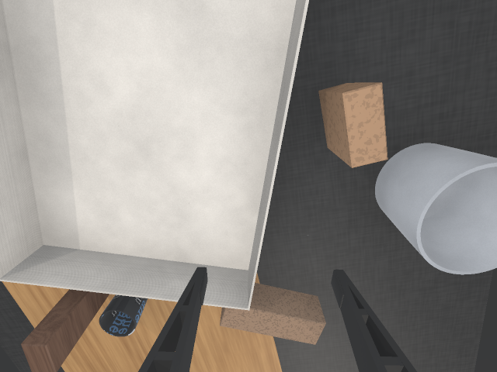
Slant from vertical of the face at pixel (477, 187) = 3 degrees
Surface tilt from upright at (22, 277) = 1 degree
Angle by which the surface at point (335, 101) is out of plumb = 0 degrees
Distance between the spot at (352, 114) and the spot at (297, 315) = 17 cm
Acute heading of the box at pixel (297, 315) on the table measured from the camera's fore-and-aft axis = 77 degrees
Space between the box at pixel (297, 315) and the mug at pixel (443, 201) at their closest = 10 cm
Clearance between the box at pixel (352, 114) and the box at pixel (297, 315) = 14 cm
